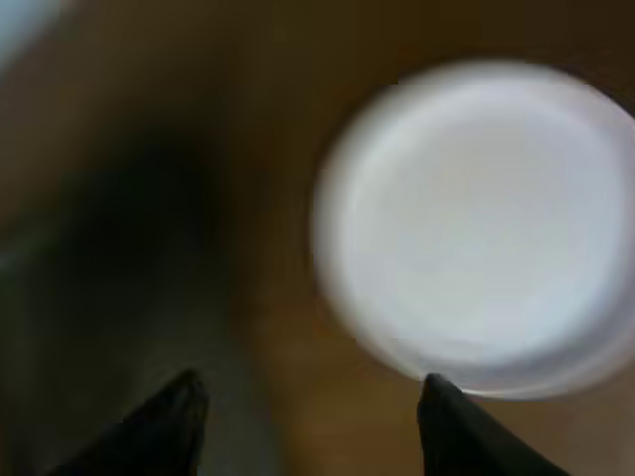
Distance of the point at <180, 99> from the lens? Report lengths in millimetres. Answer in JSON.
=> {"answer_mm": 340}
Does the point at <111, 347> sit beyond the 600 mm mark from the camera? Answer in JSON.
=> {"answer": false}
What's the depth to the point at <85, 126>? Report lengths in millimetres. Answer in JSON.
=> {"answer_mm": 378}
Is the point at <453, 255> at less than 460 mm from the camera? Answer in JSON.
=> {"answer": true}
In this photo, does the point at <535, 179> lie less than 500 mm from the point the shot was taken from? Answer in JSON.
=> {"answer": true}
